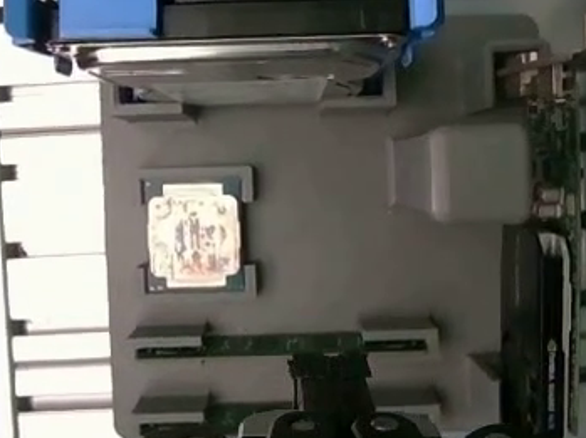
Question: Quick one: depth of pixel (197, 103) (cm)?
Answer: 29.5 cm

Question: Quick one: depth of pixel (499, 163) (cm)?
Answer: 18.7 cm

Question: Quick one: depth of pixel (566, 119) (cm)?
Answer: 25.1 cm

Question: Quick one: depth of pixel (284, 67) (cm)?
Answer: 19.7 cm

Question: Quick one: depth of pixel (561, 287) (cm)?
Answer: 25.4 cm

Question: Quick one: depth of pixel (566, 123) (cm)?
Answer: 25.2 cm

